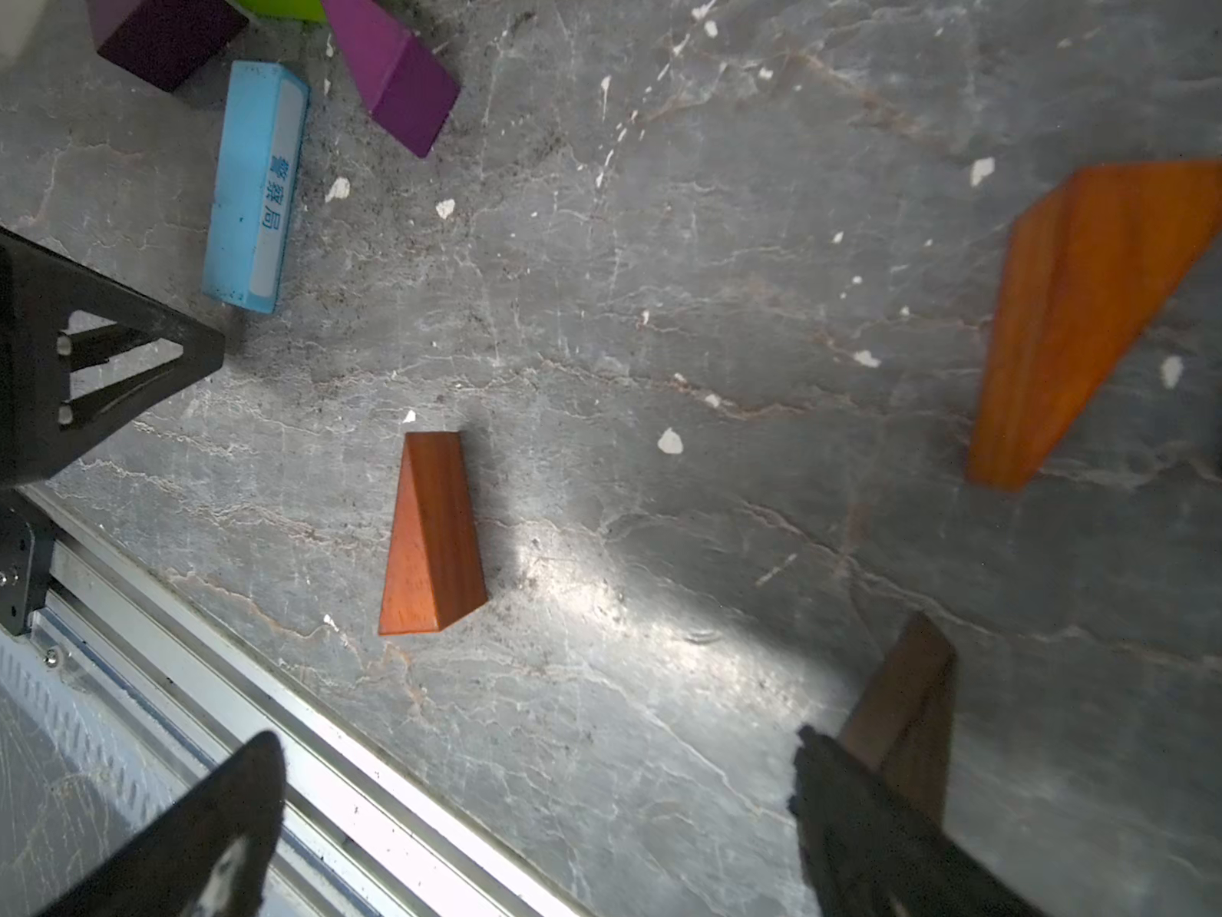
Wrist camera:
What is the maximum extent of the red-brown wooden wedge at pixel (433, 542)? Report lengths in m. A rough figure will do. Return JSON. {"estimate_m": 0.06}
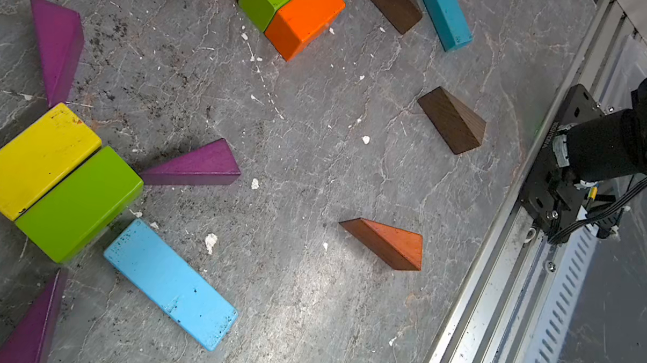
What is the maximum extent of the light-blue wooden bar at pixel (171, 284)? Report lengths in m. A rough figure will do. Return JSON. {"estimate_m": 0.09}
